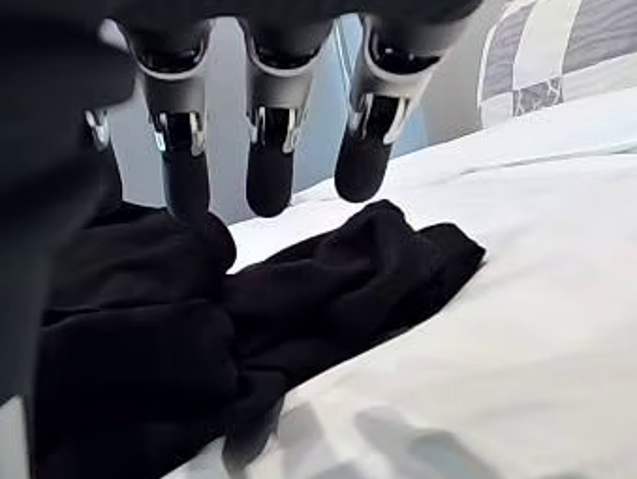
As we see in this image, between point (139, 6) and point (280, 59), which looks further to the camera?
point (280, 59)

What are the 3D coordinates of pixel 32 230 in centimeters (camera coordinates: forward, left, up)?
(5.7, 2.9, 0.1)

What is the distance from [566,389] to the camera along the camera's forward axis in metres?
0.154

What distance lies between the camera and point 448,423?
14.7cm

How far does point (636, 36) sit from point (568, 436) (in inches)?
33.57

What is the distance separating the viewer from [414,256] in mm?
262

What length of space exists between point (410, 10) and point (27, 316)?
6.9 centimetres

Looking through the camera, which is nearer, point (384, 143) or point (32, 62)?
point (32, 62)

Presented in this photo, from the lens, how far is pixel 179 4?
81 mm

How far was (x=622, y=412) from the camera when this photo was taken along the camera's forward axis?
13.8cm

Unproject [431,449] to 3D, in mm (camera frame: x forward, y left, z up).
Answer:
(136, -26, -48)

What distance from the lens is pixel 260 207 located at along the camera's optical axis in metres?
0.184

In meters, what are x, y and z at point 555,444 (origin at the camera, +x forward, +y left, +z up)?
(0.134, -0.051, -0.045)

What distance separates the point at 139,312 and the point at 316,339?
3.32 inches

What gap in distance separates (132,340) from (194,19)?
113 mm

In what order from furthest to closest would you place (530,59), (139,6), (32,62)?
1. (530,59)
2. (139,6)
3. (32,62)

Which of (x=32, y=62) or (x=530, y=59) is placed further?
(x=530, y=59)

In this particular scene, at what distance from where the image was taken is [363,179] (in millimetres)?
176

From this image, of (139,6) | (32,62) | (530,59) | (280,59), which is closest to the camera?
(32,62)

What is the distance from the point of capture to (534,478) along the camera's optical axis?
12.4cm

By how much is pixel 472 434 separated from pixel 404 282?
0.122m

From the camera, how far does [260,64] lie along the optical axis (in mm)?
155

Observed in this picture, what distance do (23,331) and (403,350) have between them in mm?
158
